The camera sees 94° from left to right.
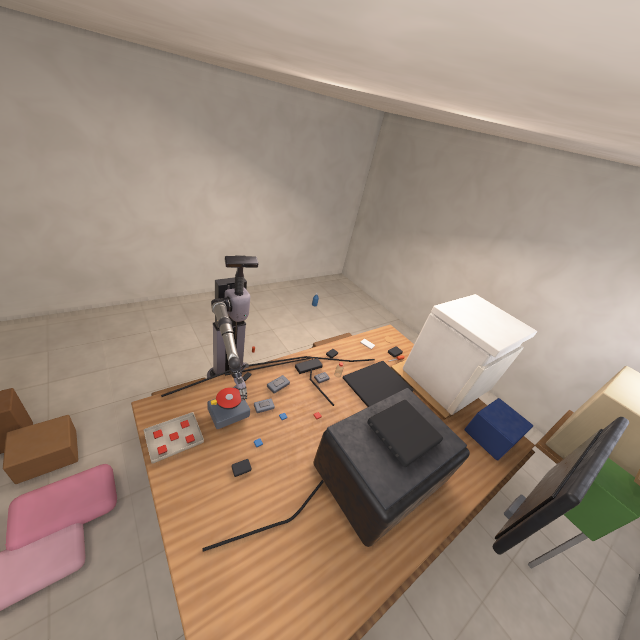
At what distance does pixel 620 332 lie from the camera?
8.935ft

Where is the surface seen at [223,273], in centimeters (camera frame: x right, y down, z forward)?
(-139.4, -67.2, 432.7)

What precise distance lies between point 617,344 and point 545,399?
0.902m

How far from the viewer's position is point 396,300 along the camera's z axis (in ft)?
15.692

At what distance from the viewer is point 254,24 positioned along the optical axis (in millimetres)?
674

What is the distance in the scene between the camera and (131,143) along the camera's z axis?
2.928 metres

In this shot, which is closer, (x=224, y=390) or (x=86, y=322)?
(x=224, y=390)

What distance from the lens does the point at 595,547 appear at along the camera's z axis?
2496mm

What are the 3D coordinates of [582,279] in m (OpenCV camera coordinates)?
(2.513, -0.388, 2.867)

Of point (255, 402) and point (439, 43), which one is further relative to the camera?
point (255, 402)

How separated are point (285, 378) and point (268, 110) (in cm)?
308.8

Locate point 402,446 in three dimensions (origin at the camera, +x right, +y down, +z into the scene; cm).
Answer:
(42.7, 65.5, 155.1)

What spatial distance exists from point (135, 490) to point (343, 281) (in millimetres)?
4235

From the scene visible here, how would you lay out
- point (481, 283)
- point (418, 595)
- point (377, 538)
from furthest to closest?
point (481, 283)
point (418, 595)
point (377, 538)

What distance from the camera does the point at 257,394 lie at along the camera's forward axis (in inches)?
84.75

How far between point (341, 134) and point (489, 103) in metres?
3.620

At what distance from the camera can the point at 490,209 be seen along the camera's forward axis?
340.3 centimetres

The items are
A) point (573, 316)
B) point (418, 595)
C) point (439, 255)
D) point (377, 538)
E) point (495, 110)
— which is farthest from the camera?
point (439, 255)

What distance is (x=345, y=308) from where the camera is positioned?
4.750m

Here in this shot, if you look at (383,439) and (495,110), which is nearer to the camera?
(495,110)

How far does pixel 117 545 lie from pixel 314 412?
148.7cm

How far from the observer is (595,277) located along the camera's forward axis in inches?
109.78

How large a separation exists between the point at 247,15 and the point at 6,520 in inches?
115.36
